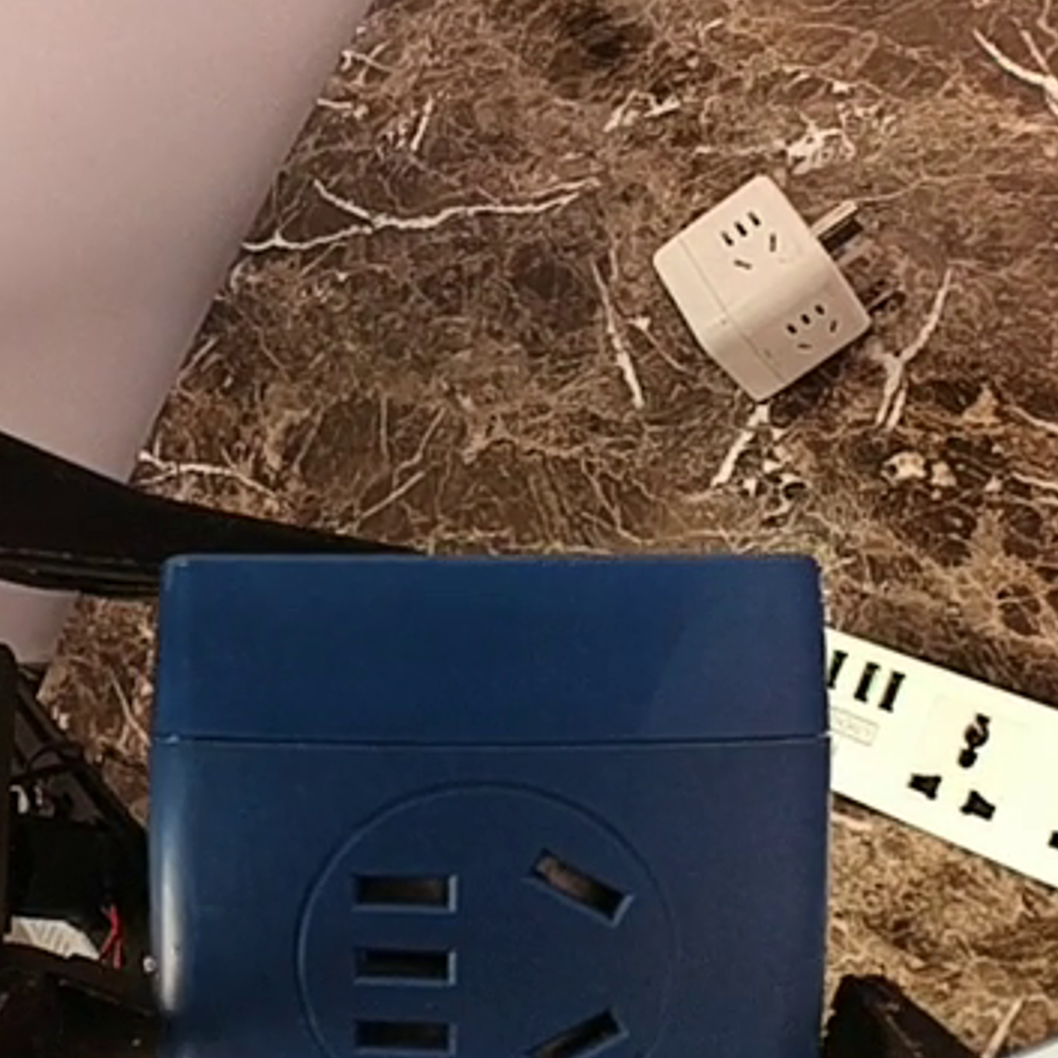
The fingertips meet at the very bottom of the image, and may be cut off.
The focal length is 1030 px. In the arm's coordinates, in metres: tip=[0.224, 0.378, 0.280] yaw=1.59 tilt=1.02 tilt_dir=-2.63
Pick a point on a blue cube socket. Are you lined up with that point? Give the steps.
Blue cube socket: pixel (493, 810)
Where the gripper would land if lowered straight down: (446, 1042)
Error right in the picture ≈ 0.017 m
Error up in the picture ≈ 0.022 m
Picture right, in the arm's axes = (cos(yaw), sin(yaw)) = (cos(1.59), sin(1.59)) = (-0.019, 1.000)
Picture up, in the arm's axes = (-sin(yaw), cos(yaw)) = (-1.000, -0.019)
Move = error right × picture right + error up × picture up = 0.017 × (-0.019, 1.000) + 0.022 × (-1.000, -0.019) = (-0.022, 0.017) m
Goal = tip + move = (0.224, 0.378) + (-0.022, 0.017) = (0.202, 0.395) m
Length of the move = √((-0.022)² + 0.017²) = 0.028 m
Lined up (within 0.02 m)? 0.028 ≥ 0.02, so no
